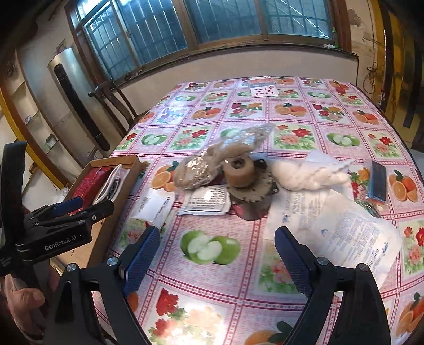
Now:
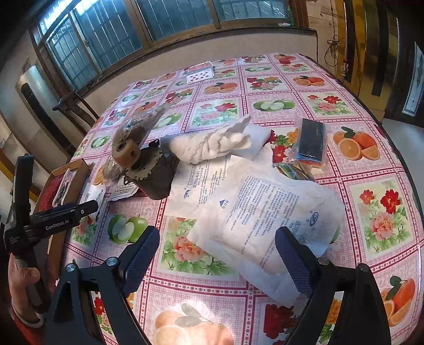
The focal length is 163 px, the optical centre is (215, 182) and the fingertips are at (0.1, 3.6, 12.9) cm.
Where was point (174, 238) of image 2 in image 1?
[272, 261]
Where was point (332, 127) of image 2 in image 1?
[388, 169]
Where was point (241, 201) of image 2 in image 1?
[341, 232]
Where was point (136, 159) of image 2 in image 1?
[252, 180]
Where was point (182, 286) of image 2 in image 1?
[280, 306]
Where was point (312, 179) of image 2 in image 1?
[379, 215]
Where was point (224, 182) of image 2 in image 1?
[322, 213]
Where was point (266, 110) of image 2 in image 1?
[339, 144]
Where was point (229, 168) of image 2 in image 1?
[326, 201]
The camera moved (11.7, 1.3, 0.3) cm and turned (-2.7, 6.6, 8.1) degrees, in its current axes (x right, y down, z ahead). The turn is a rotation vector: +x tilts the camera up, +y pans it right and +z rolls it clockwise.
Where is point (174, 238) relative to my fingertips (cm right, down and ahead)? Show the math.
Same point in image 1: (272, 261)
Lens distortion: too large to triangulate
Depth ≈ 19.2 cm
Right of the camera ≈ -5.2 cm
Down from the camera ≈ 7.1 cm
From the fingertips = (right, down, depth) - fingertips = (-5.2, 7.1, 19.2) - (0.1, 3.6, 12.9) = (-5.3, 3.5, 6.3) cm
Would the fingertips close on that exact spot? no
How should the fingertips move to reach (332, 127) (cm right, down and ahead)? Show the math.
Same point in image 1: (388, 169)
Lens distortion: too large to triangulate
Depth ≈ 22.2 cm
Right of the camera ≈ 20.6 cm
Down from the camera ≈ -9.7 cm
From the fingertips = (right, down, depth) - fingertips = (20.6, -9.7, 22.2) - (0.1, 3.6, 12.9) = (20.5, -13.3, 9.3) cm
Would the fingertips close on that exact spot? no
